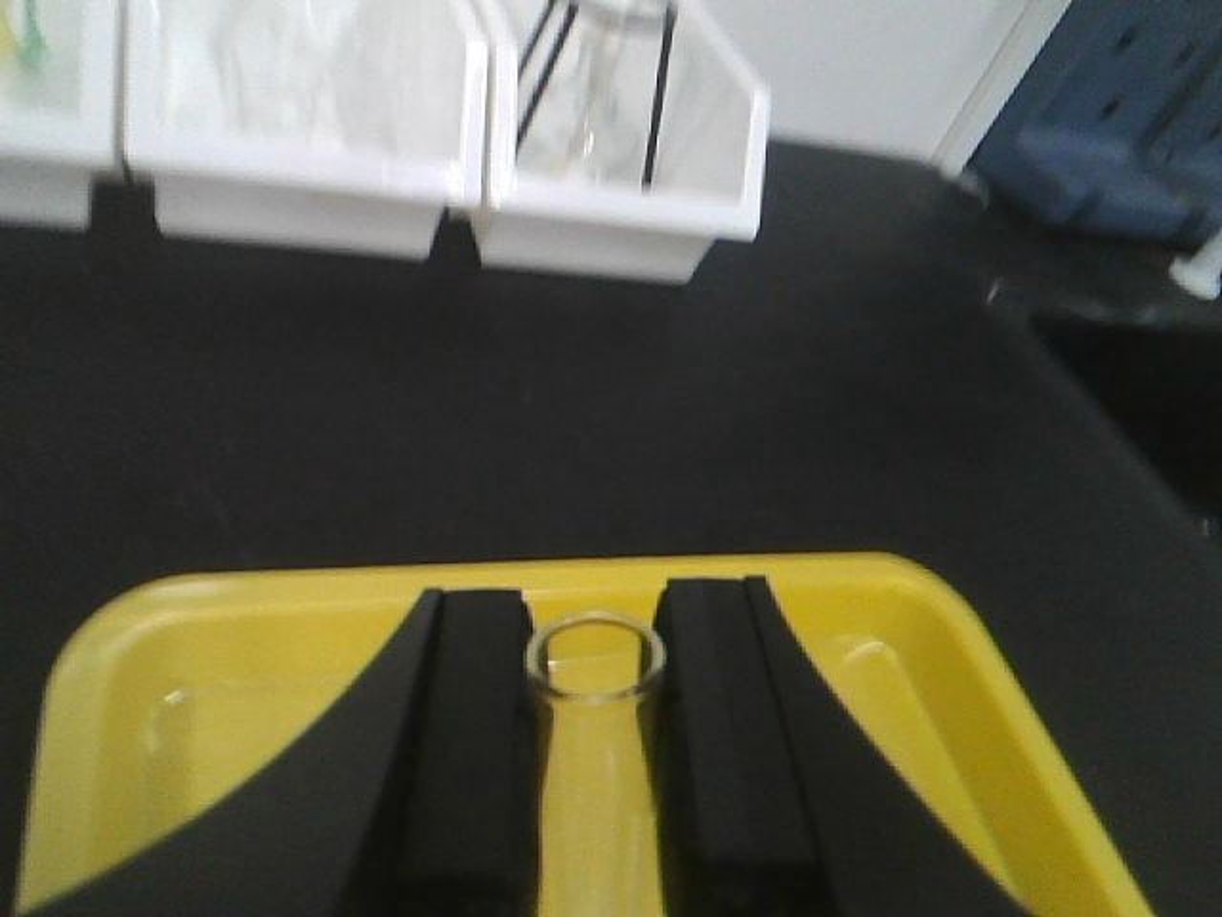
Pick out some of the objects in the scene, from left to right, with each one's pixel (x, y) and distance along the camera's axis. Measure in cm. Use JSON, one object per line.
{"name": "yellow tray", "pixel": [174, 692], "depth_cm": 29.7}
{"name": "white plastic bin", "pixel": [403, 142], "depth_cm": 51.7}
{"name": "white plastic bin", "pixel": [707, 186], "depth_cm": 55.2}
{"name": "dark blue object", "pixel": [1116, 127], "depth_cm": 84.1}

